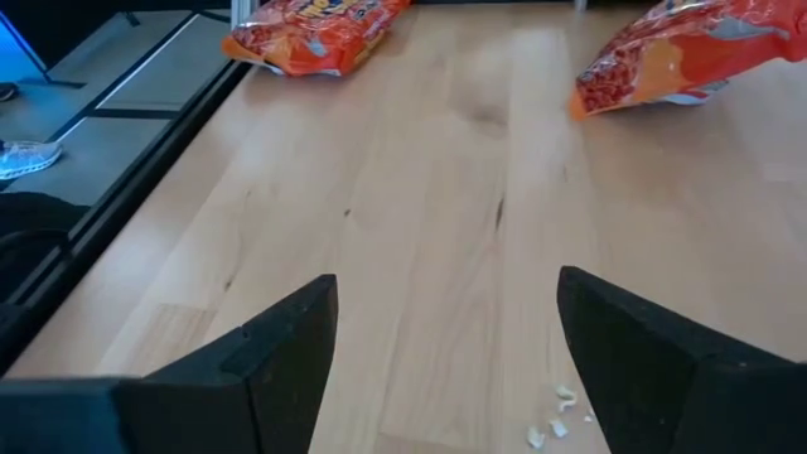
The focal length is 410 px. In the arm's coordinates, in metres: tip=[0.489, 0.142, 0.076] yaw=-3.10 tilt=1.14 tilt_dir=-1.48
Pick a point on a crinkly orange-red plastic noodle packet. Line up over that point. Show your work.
Crinkly orange-red plastic noodle packet: at (701, 39)
Spot straight below the gripper: (448, 408)
Offset right in the picture ≈ 0.152 m
Offset up in the picture ≈ 0.163 m
Picture right, in the arm's axes = (cos(yaw), sin(yaw)) = (cos(-3.10), sin(-3.10)) = (-0.999, -0.042)
Picture up, in the arm's axes = (-sin(yaw), cos(yaw)) = (0.042, -0.999)
Move = offset right × picture right + offset up × picture up = 0.152 × (-0.999, -0.042) + 0.163 × (0.042, -0.999) = (-0.145, -0.169) m
Target = tip + move = (0.489, 0.142) + (-0.145, -0.169) = (0.344, -0.027) m
Length of the move = √((-0.145)² + (-0.169)²) = 0.223 m
Lined up before moving (within 0.02 m)? 0.223 ≥ 0.02, so no
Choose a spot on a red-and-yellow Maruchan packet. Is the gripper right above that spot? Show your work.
Red-and-yellow Maruchan packet: at (304, 37)
Spot straight below the gripper: (448, 408)
Offset right in the picture ≈ -0.091 m
Offset up in the picture ≈ 0.270 m
Picture right, in the arm's axes = (cos(yaw), sin(yaw)) = (cos(-3.10), sin(-3.10)) = (-0.999, -0.042)
Picture up, in the arm's axes = (-sin(yaw), cos(yaw)) = (0.042, -0.999)
Move = offset right × picture right + offset up × picture up = -0.091 × (-0.999, -0.042) + 0.270 × (0.042, -0.999) = (0.102, -0.266) m
Target = tip + move = (0.489, 0.142) + (0.102, -0.266) = (0.591, -0.124) m
Length of the move = √(0.102² + (-0.266)²) = 0.285 m
Lined up (within 0.02 m)? 0.285 ≥ 0.02, so no
